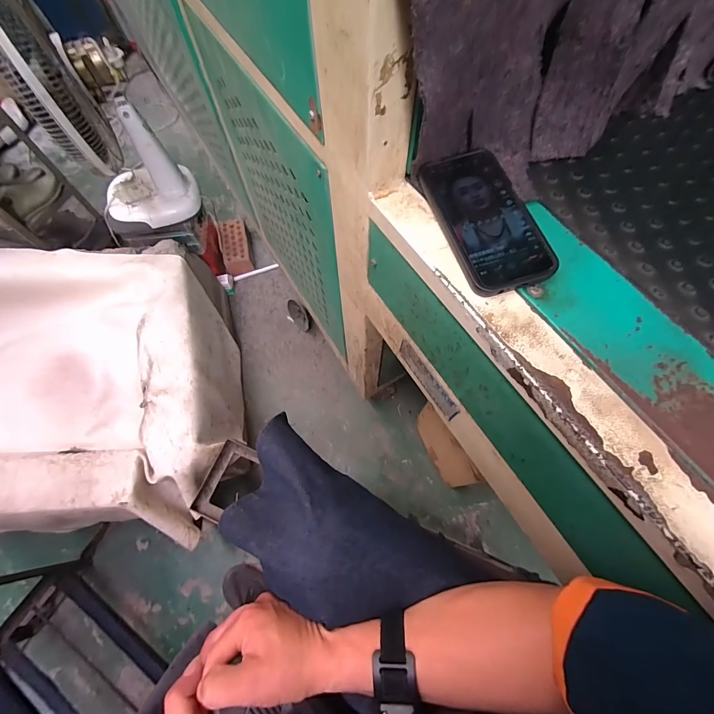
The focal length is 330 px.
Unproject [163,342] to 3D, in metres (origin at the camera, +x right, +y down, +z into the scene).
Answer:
(-0.537, -0.040, 0.913)

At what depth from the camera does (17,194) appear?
108.1cm

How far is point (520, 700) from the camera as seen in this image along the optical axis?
24.4 cm

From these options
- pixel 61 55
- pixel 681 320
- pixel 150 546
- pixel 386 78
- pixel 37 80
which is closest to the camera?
pixel 386 78

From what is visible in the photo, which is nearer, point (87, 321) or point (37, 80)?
point (37, 80)

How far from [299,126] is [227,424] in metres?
0.81

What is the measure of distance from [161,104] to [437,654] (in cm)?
257.6

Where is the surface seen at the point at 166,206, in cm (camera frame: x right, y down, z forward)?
(-61.5, -48.4, 106.1)

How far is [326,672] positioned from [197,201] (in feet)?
4.17

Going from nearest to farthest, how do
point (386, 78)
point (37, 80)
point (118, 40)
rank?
point (386, 78)
point (37, 80)
point (118, 40)

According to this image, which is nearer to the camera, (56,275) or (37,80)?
(37,80)

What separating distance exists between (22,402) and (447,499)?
1.35 m

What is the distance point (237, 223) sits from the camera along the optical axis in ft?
4.71

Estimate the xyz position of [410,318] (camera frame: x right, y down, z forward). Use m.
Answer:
(0.070, -0.049, 0.427)

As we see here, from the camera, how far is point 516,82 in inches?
11.75

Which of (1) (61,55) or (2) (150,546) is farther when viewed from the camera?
(2) (150,546)

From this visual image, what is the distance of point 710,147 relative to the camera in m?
0.41

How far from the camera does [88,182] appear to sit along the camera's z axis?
1.63 metres

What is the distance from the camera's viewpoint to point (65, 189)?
1224 mm

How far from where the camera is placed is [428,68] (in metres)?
0.24

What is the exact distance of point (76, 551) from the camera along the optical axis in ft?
3.46

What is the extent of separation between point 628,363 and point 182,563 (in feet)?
4.00

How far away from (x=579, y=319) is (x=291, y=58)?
415mm
